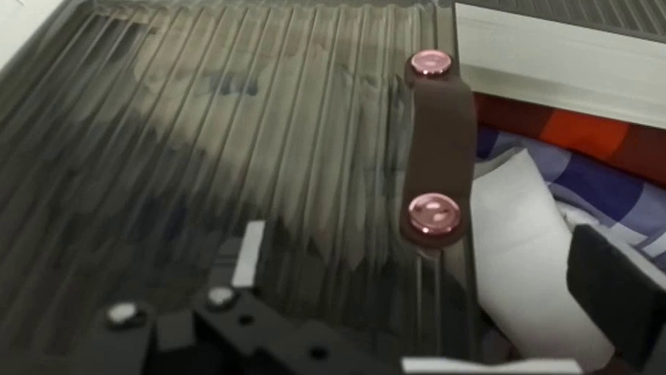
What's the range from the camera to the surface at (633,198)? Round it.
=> Looks like 33 centimetres.
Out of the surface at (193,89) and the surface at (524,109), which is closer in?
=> It's the surface at (193,89).
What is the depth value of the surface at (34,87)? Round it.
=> Somewhere near 26 centimetres.
